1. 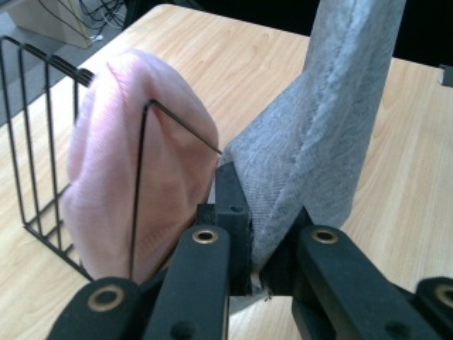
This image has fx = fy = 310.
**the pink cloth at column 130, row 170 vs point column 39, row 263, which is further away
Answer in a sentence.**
Checking the pink cloth at column 130, row 170 against point column 39, row 263, the farther from the camera turns out to be point column 39, row 263.

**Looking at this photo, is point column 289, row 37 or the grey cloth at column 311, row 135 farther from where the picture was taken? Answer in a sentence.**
When point column 289, row 37 and the grey cloth at column 311, row 135 are compared by camera distance, the farther is point column 289, row 37.

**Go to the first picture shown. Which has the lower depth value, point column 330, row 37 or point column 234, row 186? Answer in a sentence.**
Between point column 330, row 37 and point column 234, row 186, the lens is nearest to point column 330, row 37.

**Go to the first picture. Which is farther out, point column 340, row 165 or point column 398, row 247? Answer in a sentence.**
Seen from the camera, of point column 340, row 165 and point column 398, row 247 the further one is point column 398, row 247.

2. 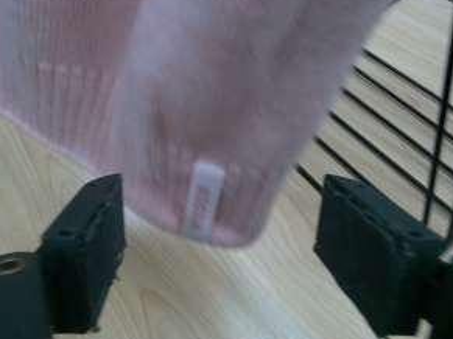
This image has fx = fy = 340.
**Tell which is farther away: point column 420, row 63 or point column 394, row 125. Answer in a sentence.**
Depth comparison of point column 420, row 63 and point column 394, row 125: the farther is point column 420, row 63.

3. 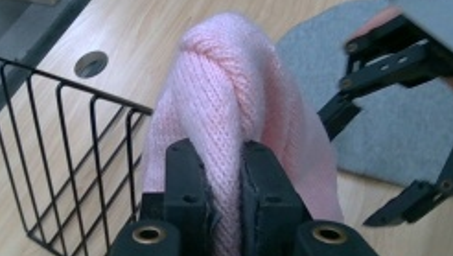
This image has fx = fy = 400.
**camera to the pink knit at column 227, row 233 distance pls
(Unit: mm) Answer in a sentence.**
The pink knit at column 227, row 233 lies at roughly 87 mm from the camera.

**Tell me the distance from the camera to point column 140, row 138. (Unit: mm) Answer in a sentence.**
The camera sees point column 140, row 138 at a depth of 443 mm.

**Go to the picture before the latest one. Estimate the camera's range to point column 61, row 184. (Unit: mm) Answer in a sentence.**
Looking through the camera, point column 61, row 184 is about 231 mm away.

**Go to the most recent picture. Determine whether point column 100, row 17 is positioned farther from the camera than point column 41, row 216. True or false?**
true

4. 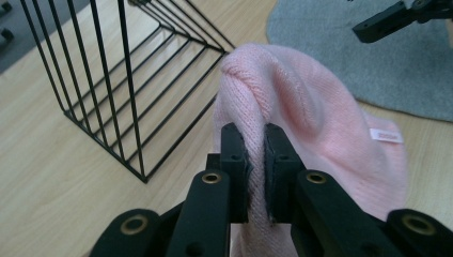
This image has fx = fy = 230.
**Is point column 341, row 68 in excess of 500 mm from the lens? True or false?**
false

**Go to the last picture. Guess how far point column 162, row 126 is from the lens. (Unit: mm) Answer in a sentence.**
Measured from the camera, point column 162, row 126 is 272 mm away.

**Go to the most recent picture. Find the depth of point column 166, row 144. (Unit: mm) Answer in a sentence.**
By my estimate, point column 166, row 144 is 260 mm from the camera.

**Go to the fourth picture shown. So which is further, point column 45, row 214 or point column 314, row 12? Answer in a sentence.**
When point column 45, row 214 and point column 314, row 12 are compared by camera distance, the farther is point column 314, row 12.

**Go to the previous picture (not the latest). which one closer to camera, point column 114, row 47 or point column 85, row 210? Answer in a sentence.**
Looking at point column 114, row 47 and point column 85, row 210, the camera sits closer to point column 85, row 210.

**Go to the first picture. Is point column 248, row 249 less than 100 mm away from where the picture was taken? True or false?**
true

